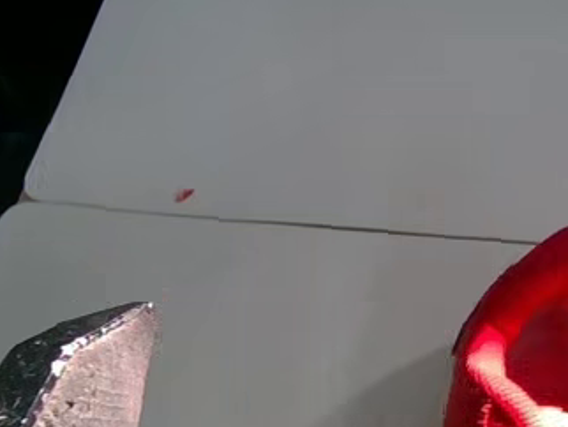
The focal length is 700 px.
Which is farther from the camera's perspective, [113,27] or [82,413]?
[113,27]

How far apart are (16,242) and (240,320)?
0.092 m

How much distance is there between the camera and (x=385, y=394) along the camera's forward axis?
20.4 cm

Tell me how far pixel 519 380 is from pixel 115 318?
4.67 inches

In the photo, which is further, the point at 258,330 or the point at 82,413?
the point at 258,330

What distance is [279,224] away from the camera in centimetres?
24.7

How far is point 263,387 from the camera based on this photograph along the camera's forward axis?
0.692 ft

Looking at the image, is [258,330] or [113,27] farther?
[113,27]

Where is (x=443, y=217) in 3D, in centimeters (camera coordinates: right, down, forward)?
(5.6, 0.1, 24.0)

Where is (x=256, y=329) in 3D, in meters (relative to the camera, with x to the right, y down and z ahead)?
(-0.008, 0.037, 0.223)

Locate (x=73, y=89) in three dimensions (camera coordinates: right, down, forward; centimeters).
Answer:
(-8.8, -5.2, 30.5)

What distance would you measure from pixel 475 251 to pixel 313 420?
7.9 centimetres

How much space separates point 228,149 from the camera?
270 millimetres

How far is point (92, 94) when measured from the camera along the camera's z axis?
0.986 ft

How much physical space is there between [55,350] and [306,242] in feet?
0.553

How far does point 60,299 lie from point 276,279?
2.87 inches

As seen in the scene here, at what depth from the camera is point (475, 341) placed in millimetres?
175

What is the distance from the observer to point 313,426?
201 mm

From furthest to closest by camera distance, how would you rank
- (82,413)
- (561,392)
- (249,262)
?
(249,262) > (561,392) > (82,413)

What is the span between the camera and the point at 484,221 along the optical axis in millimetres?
237

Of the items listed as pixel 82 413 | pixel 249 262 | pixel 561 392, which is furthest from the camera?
pixel 249 262

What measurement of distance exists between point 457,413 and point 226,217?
115 mm

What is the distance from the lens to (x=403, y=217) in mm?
242
